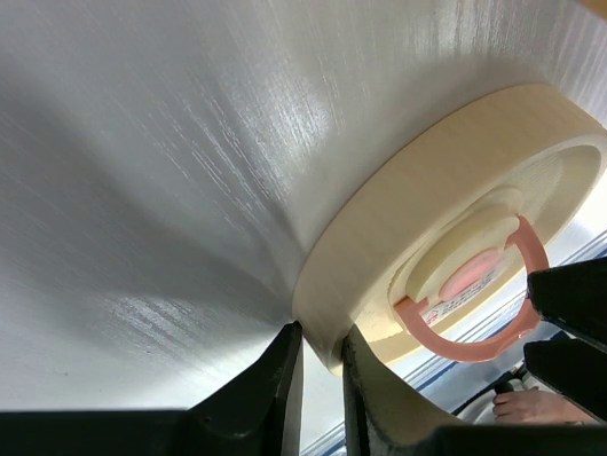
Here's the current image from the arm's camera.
1. Can you tell me the distance from the gripper's fingers to the pink handle at pixel (474, 352)? I need it in mm. Roughly is fine. Don't use digits.
Fifty-two millimetres.
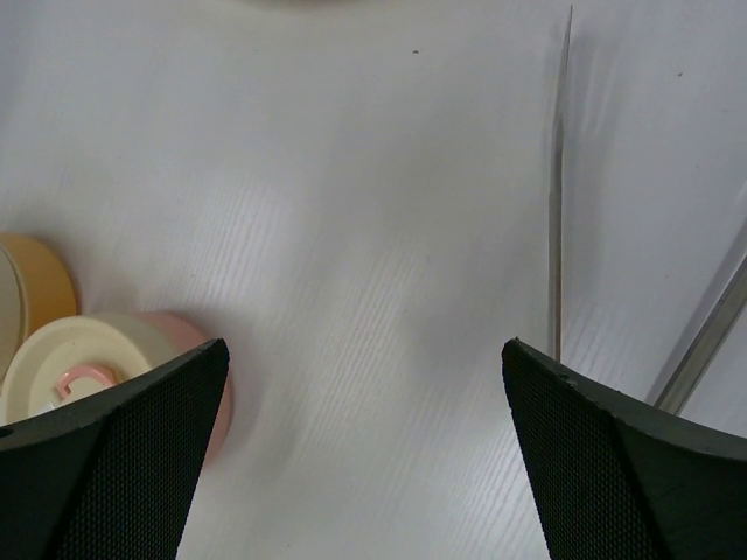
2. Can you tell me the distance from the gripper's fingers to the pink handle at pixel (95, 372)? I need it in mm. Roughly is fine. Don't use digits.
One hundred seventy-two millimetres.
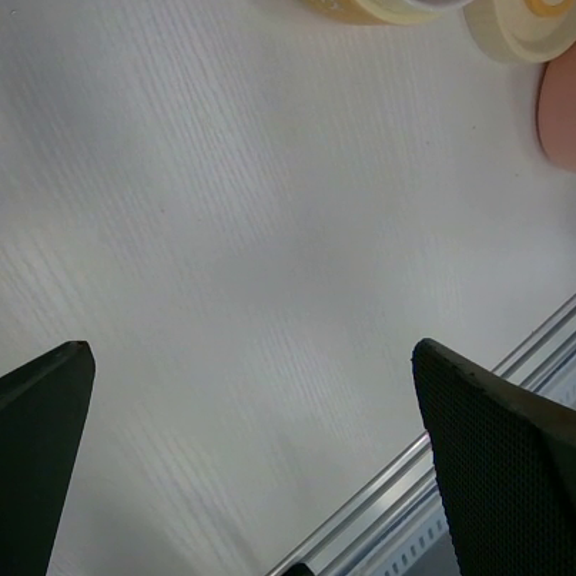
3. Can you tell me the distance from the gripper's fingers to the pink bowl at pixel (571, 89)? I need it in mm. Roughly is fine. Don't use digits.
Three hundred twenty-seven millimetres.
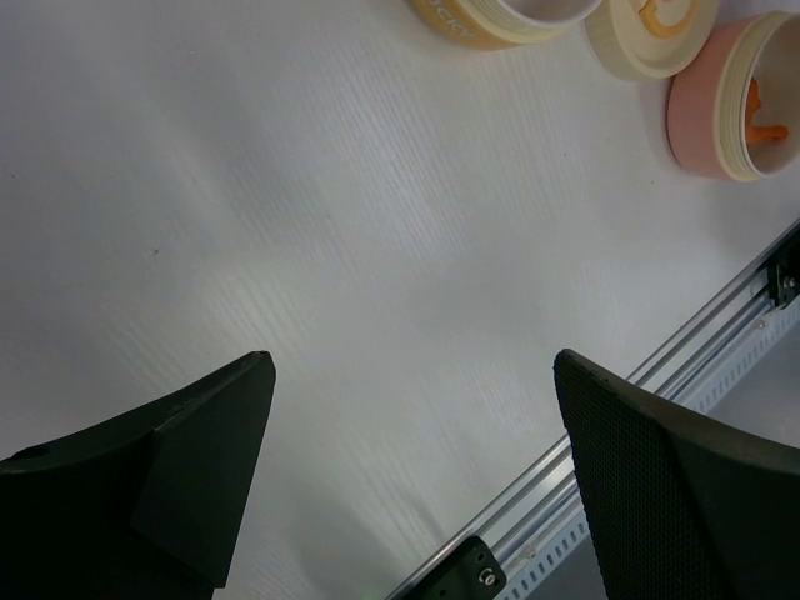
4. Can you tell me the distance from the gripper's fingers to the bowl at pixel (756, 49)? I need it in mm. Roughly is fine. Don't use digits.
Three hundred forty-four millimetres.
